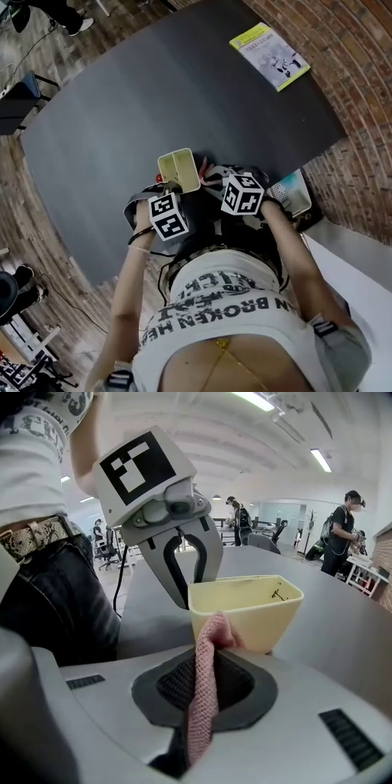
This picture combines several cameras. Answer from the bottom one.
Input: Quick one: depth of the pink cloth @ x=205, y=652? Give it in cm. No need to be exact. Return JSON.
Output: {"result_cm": 8}
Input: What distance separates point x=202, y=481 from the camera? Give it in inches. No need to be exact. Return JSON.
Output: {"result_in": 165}
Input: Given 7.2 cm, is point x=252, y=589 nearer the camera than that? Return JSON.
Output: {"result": false}
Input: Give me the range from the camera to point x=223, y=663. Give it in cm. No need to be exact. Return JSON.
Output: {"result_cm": 8}
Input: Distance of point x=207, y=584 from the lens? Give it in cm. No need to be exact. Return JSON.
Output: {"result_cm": 13}
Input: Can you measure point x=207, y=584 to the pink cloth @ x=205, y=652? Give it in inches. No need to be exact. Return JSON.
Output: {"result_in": 3}
